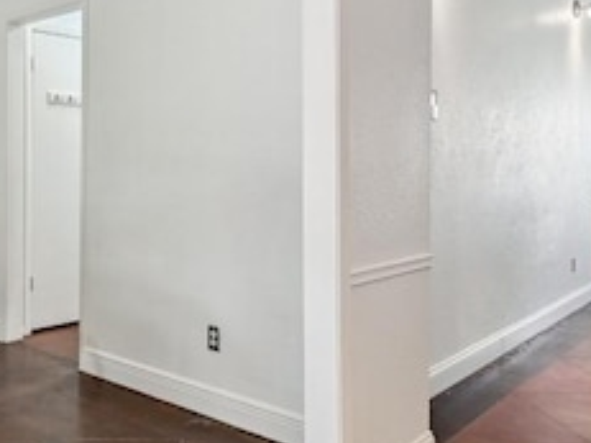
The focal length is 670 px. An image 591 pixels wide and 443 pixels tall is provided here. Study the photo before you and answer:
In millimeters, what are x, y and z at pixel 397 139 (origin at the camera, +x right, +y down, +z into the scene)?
(339, -305, 2539)

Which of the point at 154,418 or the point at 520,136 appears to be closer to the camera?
the point at 154,418

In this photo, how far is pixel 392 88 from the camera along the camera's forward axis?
2482mm

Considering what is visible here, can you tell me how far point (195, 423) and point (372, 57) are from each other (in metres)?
1.82

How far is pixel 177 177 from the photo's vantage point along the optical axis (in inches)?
129

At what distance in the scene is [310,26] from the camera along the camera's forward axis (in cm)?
219

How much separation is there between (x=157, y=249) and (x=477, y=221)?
71.4 inches

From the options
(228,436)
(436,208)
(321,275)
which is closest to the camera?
(321,275)

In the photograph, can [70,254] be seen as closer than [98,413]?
No

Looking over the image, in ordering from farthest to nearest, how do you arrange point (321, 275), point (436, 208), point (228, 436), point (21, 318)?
point (21, 318) → point (436, 208) → point (228, 436) → point (321, 275)

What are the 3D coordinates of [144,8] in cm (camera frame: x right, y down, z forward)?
(-79, -111, 332)

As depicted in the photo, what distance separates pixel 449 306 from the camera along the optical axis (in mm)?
3784

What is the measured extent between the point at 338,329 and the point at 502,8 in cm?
288

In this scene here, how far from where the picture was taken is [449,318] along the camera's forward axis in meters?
3.79

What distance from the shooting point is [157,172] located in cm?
335

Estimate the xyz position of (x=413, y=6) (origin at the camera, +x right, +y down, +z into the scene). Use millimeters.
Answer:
(409, -805, 2580)

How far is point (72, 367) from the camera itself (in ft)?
12.3

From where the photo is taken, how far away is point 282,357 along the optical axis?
2.99 metres

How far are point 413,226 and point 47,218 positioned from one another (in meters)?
2.73

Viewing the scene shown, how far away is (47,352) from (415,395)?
2342 mm

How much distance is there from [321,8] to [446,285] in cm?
198

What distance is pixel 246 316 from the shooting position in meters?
3.10

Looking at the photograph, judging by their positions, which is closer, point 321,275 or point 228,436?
point 321,275
